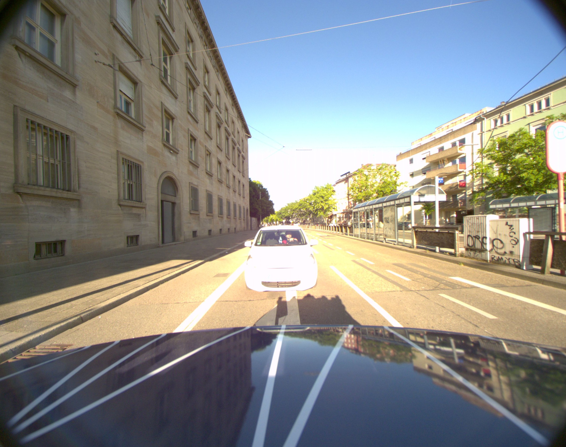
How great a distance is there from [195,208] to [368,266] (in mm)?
14236

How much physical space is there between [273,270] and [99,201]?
843 centimetres

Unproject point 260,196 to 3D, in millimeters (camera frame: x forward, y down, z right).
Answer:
(58553, -8577, -6944)

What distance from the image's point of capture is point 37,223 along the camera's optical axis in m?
5.98

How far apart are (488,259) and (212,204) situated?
19.7m

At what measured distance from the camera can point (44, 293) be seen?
4658 mm

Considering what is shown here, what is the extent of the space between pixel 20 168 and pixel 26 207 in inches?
43.3

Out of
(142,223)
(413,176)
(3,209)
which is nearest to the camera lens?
(3,209)

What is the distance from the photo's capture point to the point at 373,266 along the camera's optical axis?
23.8ft

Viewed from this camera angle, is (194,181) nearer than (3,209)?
No

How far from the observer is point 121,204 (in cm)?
892

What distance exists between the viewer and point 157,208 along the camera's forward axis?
1154 centimetres

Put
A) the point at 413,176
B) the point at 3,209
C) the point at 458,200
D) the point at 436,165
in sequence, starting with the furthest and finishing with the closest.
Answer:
the point at 413,176
the point at 436,165
the point at 458,200
the point at 3,209

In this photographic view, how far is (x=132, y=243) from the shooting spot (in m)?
9.94

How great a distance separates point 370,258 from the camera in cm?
863

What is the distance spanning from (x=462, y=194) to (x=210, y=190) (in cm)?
3669

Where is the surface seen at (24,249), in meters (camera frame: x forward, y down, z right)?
(5.69, 0.68, -7.43)

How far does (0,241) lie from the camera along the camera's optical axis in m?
5.21

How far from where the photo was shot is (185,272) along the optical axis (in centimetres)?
691

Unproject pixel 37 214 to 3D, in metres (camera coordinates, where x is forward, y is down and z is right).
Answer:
(6.00, -0.33, -7.44)

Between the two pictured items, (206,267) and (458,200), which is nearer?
(206,267)

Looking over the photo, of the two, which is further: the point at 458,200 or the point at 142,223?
the point at 458,200

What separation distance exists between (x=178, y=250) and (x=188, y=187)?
6012 millimetres
